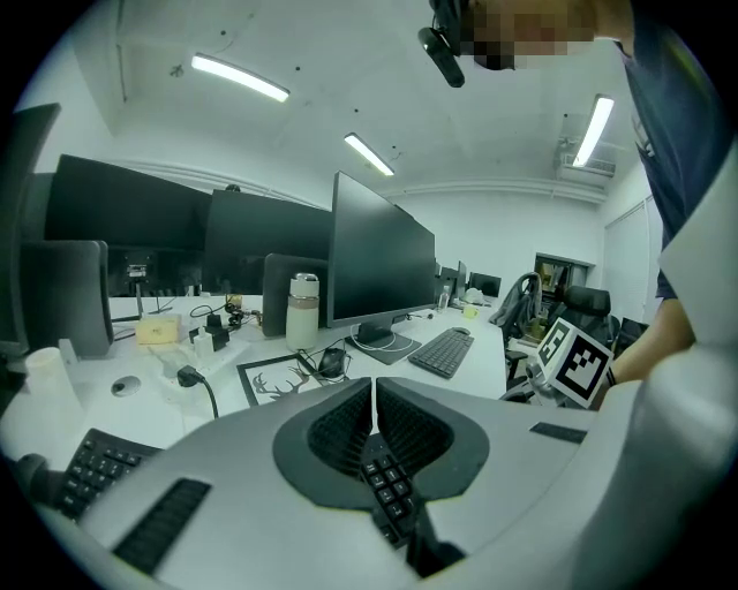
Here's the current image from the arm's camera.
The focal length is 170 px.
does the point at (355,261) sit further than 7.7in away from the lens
Yes

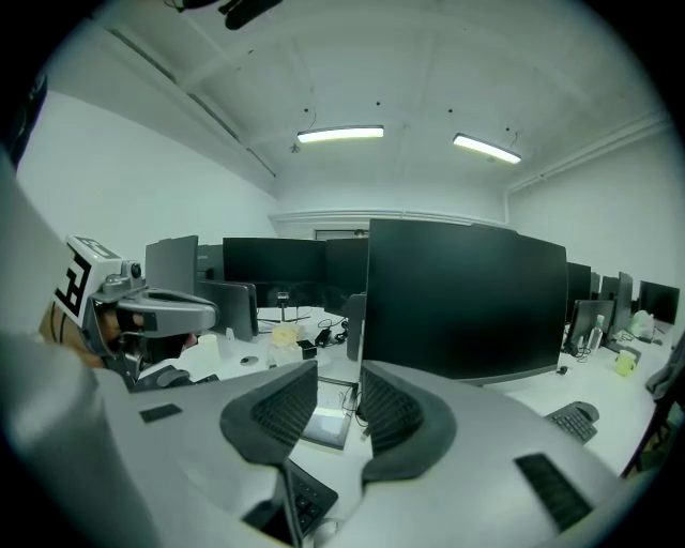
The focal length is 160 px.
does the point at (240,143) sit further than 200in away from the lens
No

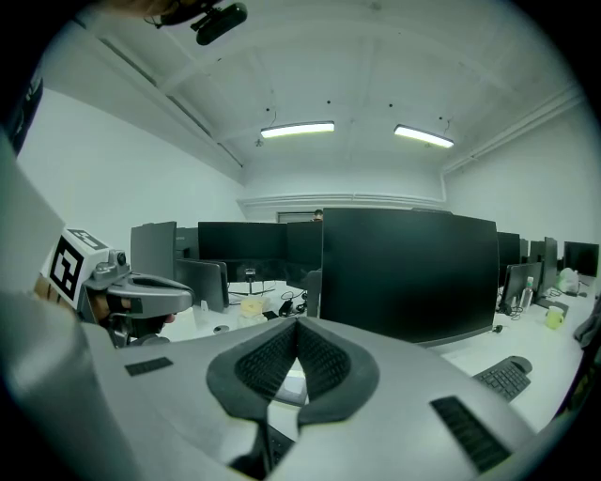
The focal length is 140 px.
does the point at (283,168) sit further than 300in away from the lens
No

